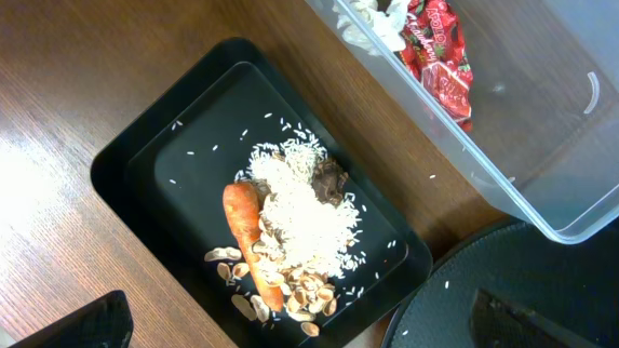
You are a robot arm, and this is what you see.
### my fingertips and the red wrapper at (433, 55): how far apart? Answer in centimetres. Roughly is fine. Format: JSON
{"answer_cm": 29}

### Along the gripper's pointing direction, how far is the fingertip plane from the shallow black tray at (159, 184)? Answer in centimetres. Roughly is fine. Format: JSON
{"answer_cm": 23}

### Sideways adjustment for the orange carrot at (241, 203)? Answer in centimetres. Roughly is fine. Format: JSON Use signs: + is right.
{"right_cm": -5}

### Which way should the end effector shift to line up with the shallow black tray at (159, 184), left or right? Format: JSON
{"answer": "left"}

